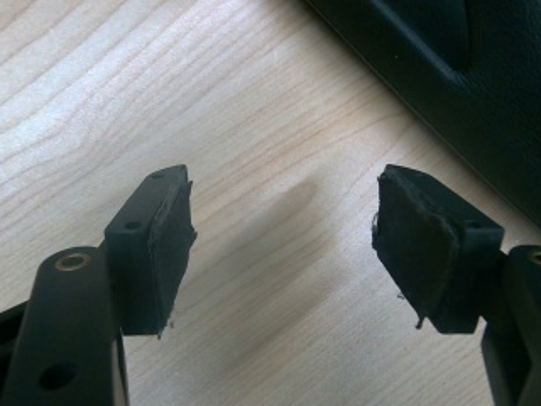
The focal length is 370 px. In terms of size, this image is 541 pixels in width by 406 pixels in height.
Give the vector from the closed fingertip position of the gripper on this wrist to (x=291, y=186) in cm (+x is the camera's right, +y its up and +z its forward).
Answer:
(0.6, 0.1, 2.4)

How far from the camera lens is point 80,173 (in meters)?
0.124

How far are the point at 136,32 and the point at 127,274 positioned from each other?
0.310ft

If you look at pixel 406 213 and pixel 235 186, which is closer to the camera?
pixel 406 213

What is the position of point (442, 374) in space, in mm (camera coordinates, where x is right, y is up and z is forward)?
(62, -62, 134)

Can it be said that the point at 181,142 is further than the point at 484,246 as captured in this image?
Yes

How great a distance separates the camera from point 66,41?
0.126 metres

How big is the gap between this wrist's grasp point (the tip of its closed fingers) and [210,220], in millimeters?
32

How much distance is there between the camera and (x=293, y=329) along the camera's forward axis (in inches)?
5.08

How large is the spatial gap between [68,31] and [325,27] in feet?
0.301

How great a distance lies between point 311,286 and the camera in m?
0.131

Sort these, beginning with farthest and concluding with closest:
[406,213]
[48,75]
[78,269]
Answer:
[48,75] → [406,213] → [78,269]

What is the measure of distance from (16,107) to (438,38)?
0.468ft

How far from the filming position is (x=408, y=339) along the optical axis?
133 millimetres

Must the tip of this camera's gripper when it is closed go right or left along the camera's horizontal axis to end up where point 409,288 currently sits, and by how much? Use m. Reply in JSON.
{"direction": "right", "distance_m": 0.032}

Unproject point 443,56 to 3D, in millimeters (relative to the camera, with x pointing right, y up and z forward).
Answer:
(56, 48, 120)

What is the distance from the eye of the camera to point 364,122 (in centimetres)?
13.6

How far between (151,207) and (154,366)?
0.230 ft

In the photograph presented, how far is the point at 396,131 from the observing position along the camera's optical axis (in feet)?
0.450

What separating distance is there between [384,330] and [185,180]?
0.292 ft

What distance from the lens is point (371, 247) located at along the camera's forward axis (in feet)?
0.438

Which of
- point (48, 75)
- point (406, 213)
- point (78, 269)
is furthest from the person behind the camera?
point (48, 75)

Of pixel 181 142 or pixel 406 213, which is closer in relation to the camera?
pixel 406 213

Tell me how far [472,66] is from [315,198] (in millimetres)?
66

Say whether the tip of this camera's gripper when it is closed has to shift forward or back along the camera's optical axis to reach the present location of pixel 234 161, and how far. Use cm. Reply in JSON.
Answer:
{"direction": "forward", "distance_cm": 2.2}

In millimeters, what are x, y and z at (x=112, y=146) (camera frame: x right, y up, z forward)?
(-55, 20, 126)

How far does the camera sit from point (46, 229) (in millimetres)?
122
